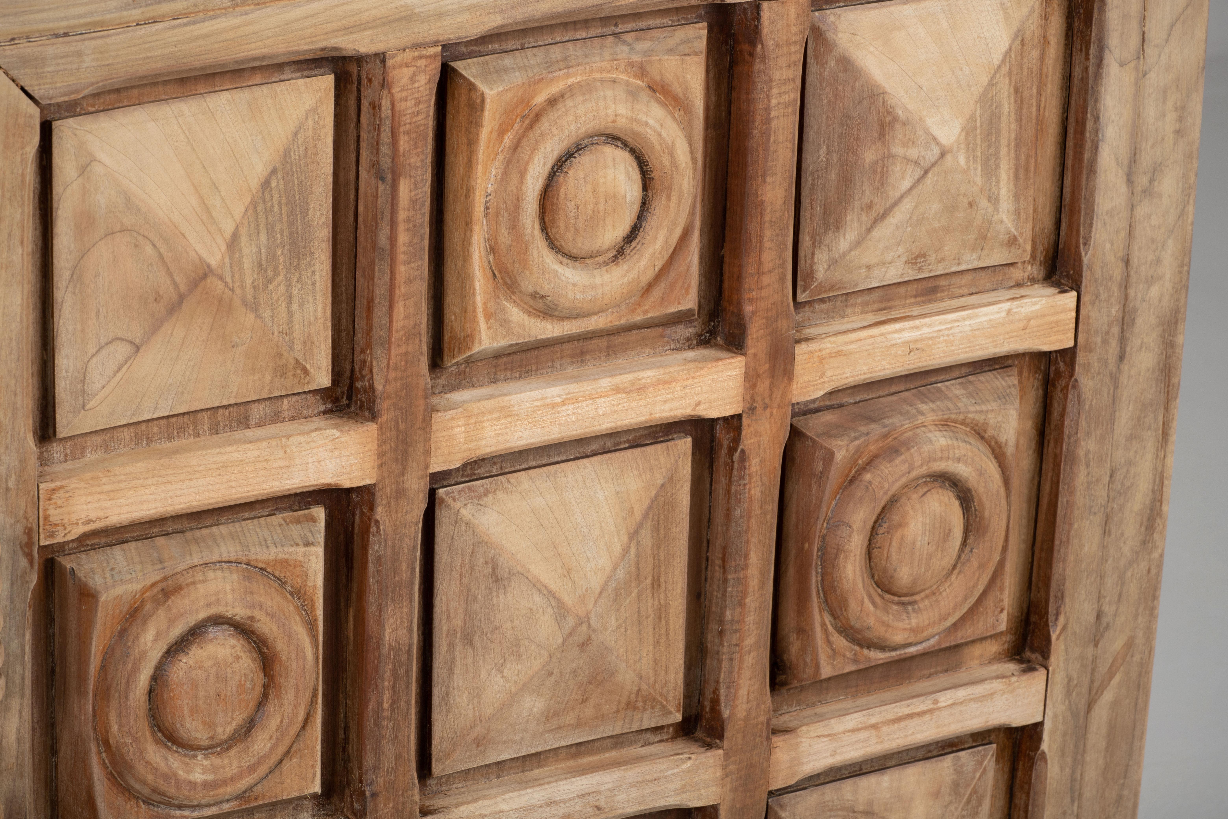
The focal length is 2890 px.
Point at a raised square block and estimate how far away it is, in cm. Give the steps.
Location: (192, 252)
Edge pixels: (108, 426), (268, 85)
Size in the image = sqrt((268 - 108)^2 + (426 - 85)^2) = 377 px
Physical size ≈ 12.1 cm
Depth = focal length * physical size / size in the image = 2890 * 12.1 / 377 = 92.8 cm
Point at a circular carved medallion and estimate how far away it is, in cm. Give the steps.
Location: (587, 197)
Edge pixels: (533, 309), (641, 84)
Size in the image = sqrt((641 - 533)^2 + (309 - 84)^2) = 250 px
Physical size ≈ 8.6 cm
Depth = focal length * physical size / size in the image = 2890 * 8.6 / 250 = 99.4 cm
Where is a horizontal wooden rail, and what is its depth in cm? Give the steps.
Location: (540, 410)
Edge pixels: (39, 506), (1071, 307)
Size in the image = sqrt((1071 - 39)^2 + (506 - 307)^2) = 1051 px
Physical size ≈ 36.1 cm
Depth = focal length * physical size / size in the image = 2890 * 36.1 / 1051 = 99.3 cm
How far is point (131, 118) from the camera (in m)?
0.905
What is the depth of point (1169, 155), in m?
1.115
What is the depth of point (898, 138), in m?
1.049
